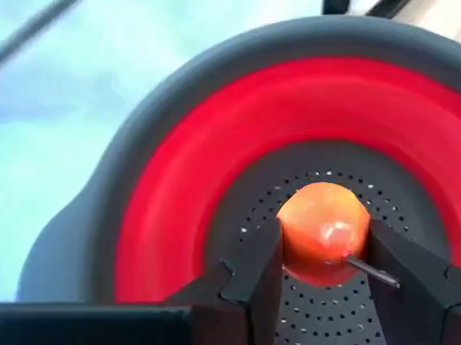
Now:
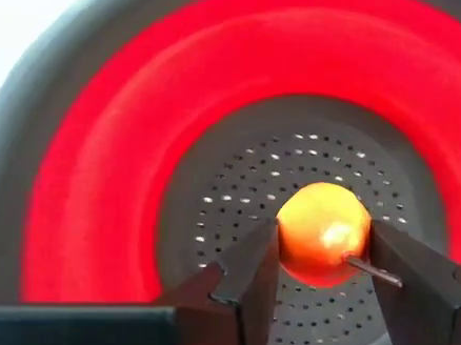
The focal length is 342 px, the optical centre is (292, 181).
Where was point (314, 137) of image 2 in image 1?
[329, 173]
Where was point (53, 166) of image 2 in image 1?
[136, 203]
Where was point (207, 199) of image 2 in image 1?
[243, 229]
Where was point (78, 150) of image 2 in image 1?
[152, 191]
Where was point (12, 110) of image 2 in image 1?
[115, 164]
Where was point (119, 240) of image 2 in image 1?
[178, 262]
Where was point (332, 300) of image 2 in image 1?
[353, 315]
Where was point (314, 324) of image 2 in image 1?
[338, 337]
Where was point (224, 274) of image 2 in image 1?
on the gripper
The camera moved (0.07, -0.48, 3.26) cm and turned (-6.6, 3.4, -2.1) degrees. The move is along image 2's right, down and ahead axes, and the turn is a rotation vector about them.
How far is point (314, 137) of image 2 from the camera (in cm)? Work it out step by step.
In image 1: (329, 173)
Lens distortion: small
Without the rotation = (329, 173) rotated by (6.6, -3.4, 2.1) degrees = (310, 134)
Shift in x = 310 - 314 = -4 px, too small to triangulate
Estimated depth: about 16.1 cm
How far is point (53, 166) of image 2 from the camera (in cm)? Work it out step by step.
In image 1: (136, 203)
Lens distortion: small
Without the rotation = (136, 203) rotated by (6.6, -3.4, 2.1) degrees = (111, 157)
Shift in x = 111 - 53 = 58 px
Pixels from centre = 111 - 292 = -181 px
Depth = (focal length * move right - pixels from centre * move ahead) / shift = (342 * 0.07 - (-181) * 3.26) / 58 = (23.94 - (-590.06)) / 58 = 614 / 58 = 10.6 cm
